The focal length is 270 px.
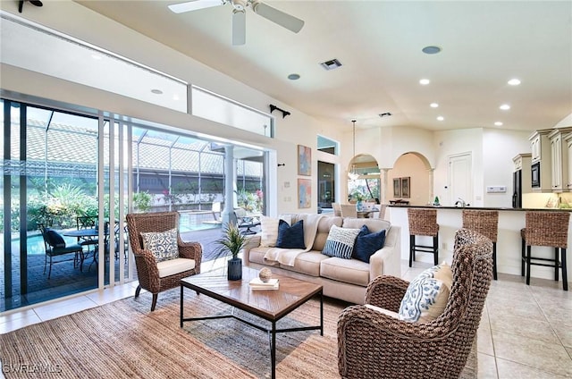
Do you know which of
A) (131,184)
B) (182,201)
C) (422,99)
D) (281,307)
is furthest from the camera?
(422,99)

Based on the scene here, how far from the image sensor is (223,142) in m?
5.15

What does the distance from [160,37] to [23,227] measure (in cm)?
289

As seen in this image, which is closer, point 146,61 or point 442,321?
point 442,321

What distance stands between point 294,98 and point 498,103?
4.11 meters

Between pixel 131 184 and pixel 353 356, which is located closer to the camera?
pixel 353 356

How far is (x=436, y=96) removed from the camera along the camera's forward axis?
5484 mm

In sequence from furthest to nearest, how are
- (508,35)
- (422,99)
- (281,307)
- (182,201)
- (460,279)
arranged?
1. (422,99)
2. (182,201)
3. (508,35)
4. (281,307)
5. (460,279)

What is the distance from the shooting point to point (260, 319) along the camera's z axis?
2873 mm

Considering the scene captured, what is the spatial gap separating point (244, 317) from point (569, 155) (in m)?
5.86

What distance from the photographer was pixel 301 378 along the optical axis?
198 centimetres

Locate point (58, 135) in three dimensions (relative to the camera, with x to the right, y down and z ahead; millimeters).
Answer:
(-2832, -673, 3393)

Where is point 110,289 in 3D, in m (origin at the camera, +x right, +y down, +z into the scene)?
(-2.41, 1.37, 3.74)

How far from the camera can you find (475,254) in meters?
1.39

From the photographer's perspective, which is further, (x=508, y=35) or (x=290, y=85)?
(x=290, y=85)

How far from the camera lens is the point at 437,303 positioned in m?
1.51

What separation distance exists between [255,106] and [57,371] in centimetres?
480

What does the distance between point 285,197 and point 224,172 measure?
5.29 ft

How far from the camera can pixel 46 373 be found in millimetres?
2020

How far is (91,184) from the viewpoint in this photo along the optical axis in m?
3.66

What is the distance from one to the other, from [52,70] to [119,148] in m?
1.17

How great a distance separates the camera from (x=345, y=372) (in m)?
1.63

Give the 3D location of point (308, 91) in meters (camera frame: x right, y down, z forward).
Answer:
(0.46, -1.99, 5.55)
